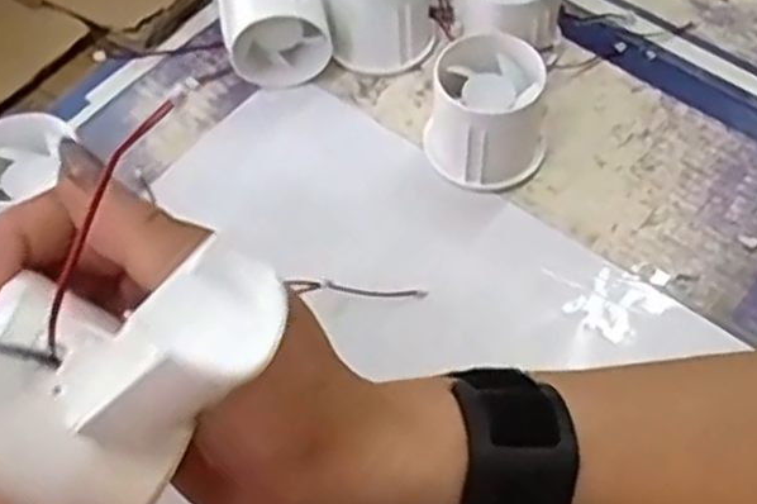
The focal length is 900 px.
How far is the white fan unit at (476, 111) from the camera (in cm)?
42.3
